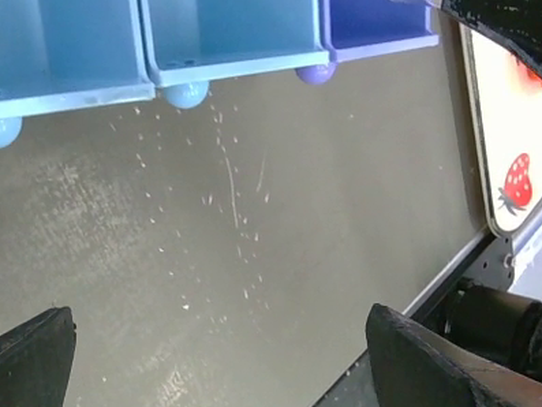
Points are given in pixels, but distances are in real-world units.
d(the spot at 180,361, the spot at 436,227): 0.25m
far object the spot at 388,18 vs the spot at 352,118: the spot at 352,118
the spot at 436,227 distance to camera: 0.44m
